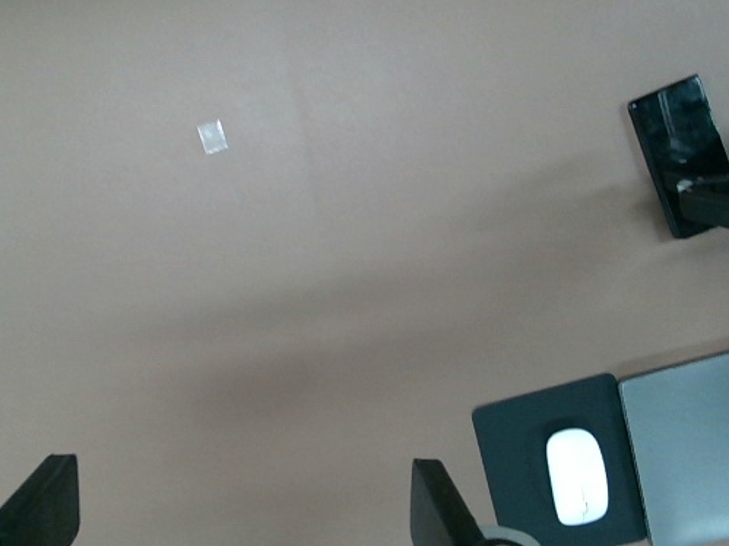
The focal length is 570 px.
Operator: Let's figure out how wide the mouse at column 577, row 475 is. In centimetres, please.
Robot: I'd put it at 6.0 centimetres.
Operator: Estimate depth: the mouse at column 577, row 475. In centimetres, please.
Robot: I'd estimate 61.8 centimetres.
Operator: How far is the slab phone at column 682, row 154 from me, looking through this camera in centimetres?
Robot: The depth is 58.2 centimetres.
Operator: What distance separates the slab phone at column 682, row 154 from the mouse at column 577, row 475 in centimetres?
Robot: I get 36.1 centimetres.
